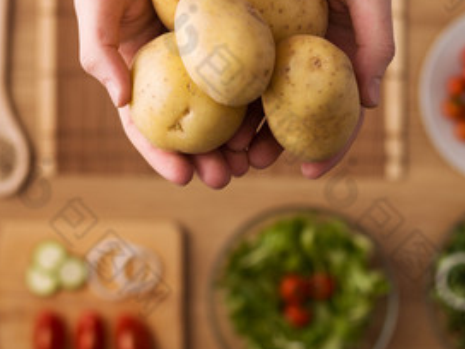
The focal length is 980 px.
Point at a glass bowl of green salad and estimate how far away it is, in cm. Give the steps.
Location: (301, 300)
Opposite edges: (211, 276), (394, 324)
Apparent size = √((394 − 211)² + (324 − 276)²) = 189 px
Real size ≈ 19.4 cm
Depth = focal length × real size ÷ apparent size = 980 × 19.4 ÷ 189 = 100.6 cm
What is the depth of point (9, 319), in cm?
103.8
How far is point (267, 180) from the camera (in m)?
1.032
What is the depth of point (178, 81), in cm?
65.0
